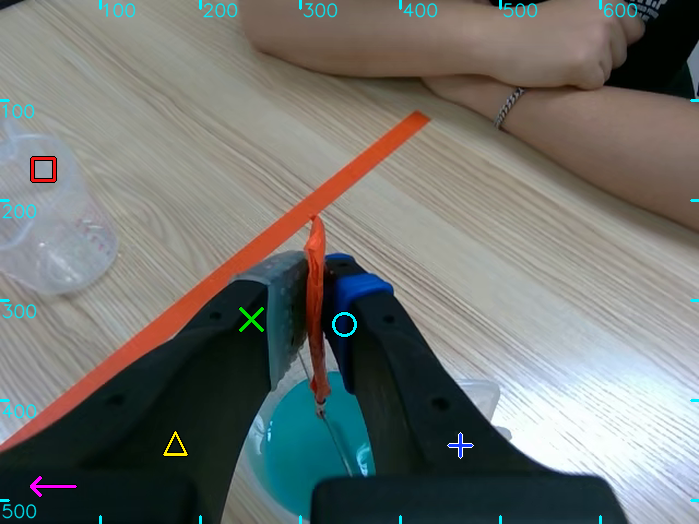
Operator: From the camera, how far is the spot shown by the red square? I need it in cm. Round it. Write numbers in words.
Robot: Thirty centimetres
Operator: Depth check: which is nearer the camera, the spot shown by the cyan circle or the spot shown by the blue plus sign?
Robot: The spot shown by the blue plus sign
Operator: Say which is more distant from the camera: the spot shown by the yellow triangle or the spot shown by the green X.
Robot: The spot shown by the green X
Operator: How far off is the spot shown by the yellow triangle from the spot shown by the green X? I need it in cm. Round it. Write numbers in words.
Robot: Three centimetres
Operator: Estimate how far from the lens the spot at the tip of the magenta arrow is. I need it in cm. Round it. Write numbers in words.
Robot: Four centimetres
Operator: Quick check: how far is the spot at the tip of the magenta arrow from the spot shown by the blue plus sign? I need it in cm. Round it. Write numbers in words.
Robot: Five centimetres
